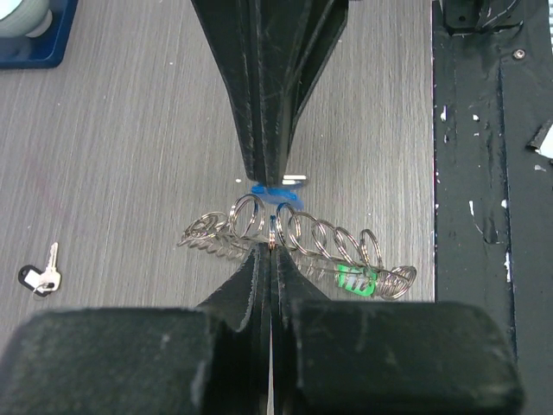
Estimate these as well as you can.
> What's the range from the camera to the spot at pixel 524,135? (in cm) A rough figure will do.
31
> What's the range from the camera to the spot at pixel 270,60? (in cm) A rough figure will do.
10
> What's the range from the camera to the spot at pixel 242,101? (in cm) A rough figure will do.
11
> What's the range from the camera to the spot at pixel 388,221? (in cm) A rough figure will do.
31
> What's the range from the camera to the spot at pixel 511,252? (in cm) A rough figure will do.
29
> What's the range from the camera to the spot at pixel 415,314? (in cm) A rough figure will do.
3
